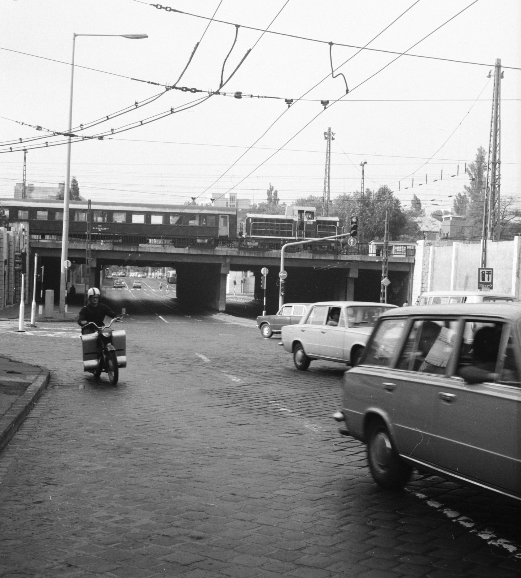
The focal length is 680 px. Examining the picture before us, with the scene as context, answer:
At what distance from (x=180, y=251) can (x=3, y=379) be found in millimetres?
41046

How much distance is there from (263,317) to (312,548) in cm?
2456

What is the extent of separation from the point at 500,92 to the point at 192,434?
90.1 feet

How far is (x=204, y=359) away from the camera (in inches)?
698

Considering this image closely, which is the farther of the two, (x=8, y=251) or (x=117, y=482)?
(x=8, y=251)

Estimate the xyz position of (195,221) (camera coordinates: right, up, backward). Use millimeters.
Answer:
(-5212, 5444, -54906)

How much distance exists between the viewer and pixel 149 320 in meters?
41.1

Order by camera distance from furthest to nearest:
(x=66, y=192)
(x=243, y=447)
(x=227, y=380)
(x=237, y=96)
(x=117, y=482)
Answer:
(x=66, y=192) → (x=237, y=96) → (x=227, y=380) → (x=243, y=447) → (x=117, y=482)

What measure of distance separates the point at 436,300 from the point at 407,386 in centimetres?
1931

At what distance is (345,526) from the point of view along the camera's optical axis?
4812mm

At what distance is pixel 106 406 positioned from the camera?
33.1 feet

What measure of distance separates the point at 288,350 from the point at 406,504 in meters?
10.9

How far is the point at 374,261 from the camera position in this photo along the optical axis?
56844 millimetres

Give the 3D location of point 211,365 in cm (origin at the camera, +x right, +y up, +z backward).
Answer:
(-118, -184, -1644)

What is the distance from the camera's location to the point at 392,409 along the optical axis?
5.69m

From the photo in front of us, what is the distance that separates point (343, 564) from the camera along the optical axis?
4074 mm

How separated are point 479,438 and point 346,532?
111 centimetres

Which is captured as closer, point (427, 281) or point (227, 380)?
point (227, 380)

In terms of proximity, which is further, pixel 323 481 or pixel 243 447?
pixel 243 447

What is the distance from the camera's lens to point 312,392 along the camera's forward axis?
12.0 meters

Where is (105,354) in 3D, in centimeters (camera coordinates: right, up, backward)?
(-290, -124, -1281)

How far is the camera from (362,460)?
23.1 ft

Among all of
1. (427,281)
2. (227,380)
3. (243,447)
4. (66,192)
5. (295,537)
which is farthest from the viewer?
(427,281)
